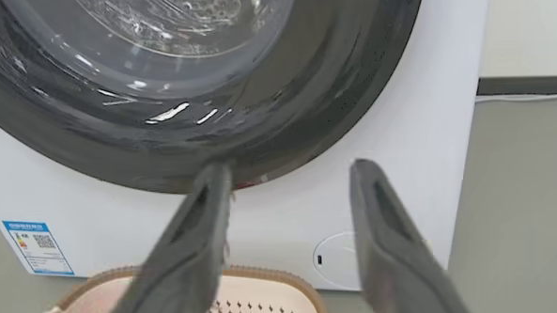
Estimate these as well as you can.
How much extra depth does the point at 535,78 have over the point at 41,123? 50.3 cm
